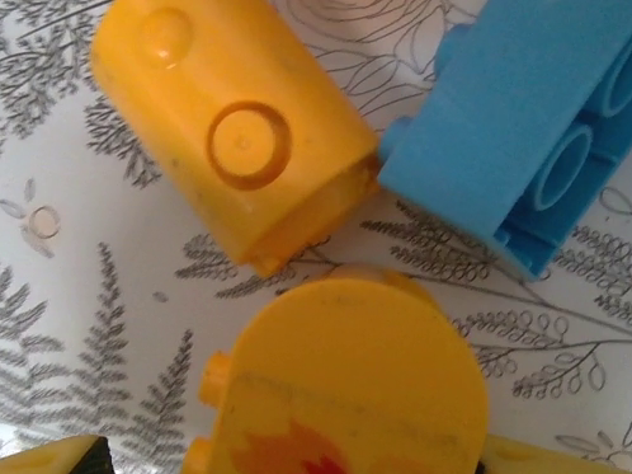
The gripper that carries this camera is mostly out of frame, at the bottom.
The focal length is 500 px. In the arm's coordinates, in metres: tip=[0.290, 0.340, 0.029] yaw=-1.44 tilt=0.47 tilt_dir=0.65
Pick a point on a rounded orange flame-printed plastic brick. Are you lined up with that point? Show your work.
Rounded orange flame-printed plastic brick: at (347, 433)
Going straight down, the gripper lands at: (273, 455)
Gap right in the image ≈ 0.015 m
Gap up in the image ≈ 0.011 m
Image right, in the arm's axes = (cos(yaw), sin(yaw)) = (cos(-1.44), sin(-1.44)) = (0.130, -0.991)
Image up, in the arm's axes = (-sin(yaw), cos(yaw)) = (0.991, 0.130)
Move = gap right * image right + gap up * image up = 0.015 * (0.130, -0.991) + 0.011 * (0.991, 0.130) = (0.013, -0.013) m
Target = tip + move = (0.290, 0.340) + (0.013, -0.013) = (0.303, 0.327) m
Length of the move = sqrt(0.013^2 + (-0.013)^2) = 0.018 m
Lined up (within 0.02 m)? 0.018 < 0.02, so yes
